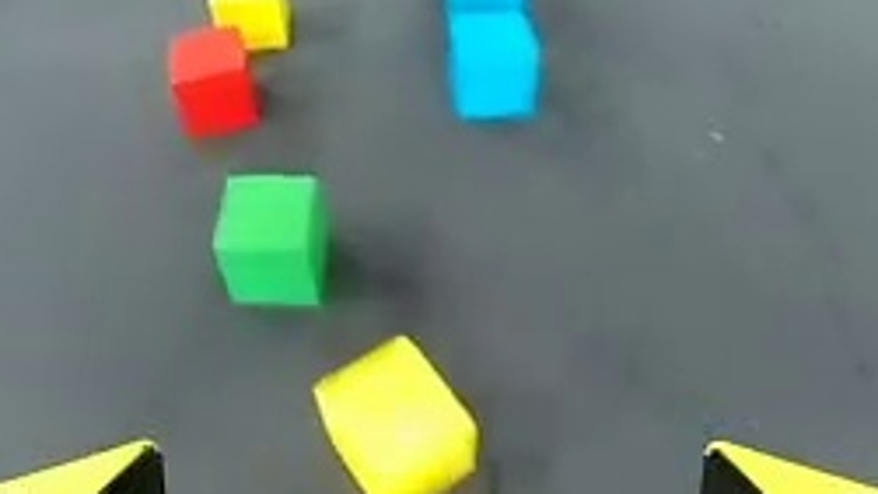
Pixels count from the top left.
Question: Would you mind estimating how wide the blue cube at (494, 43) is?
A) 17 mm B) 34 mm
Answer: B

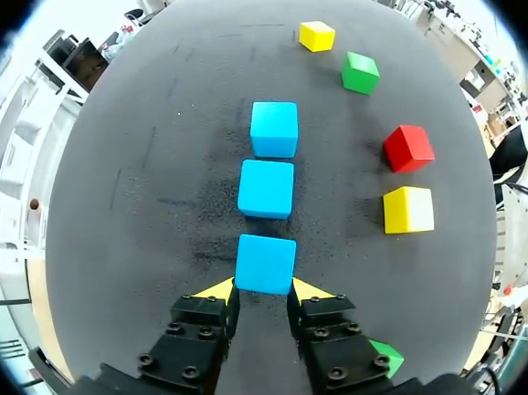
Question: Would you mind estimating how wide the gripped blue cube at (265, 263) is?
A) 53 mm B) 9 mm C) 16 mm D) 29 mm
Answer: D

